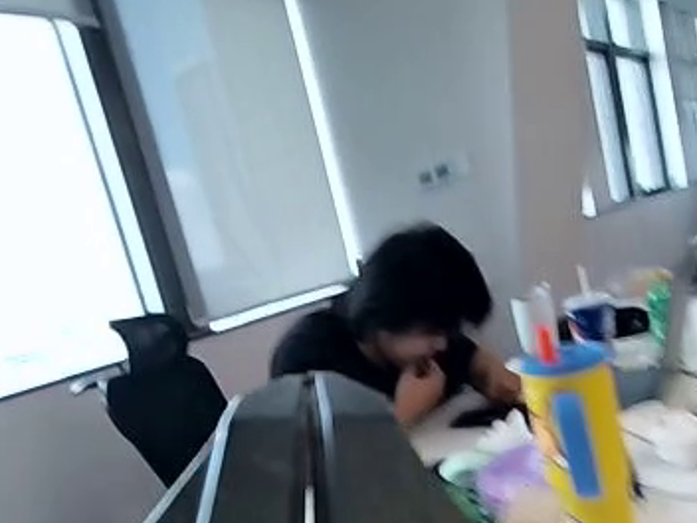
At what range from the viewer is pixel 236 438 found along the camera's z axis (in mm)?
73

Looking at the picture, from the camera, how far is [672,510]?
2.182 feet

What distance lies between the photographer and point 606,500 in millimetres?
585

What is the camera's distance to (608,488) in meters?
0.585

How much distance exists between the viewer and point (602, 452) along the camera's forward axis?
22.88 inches
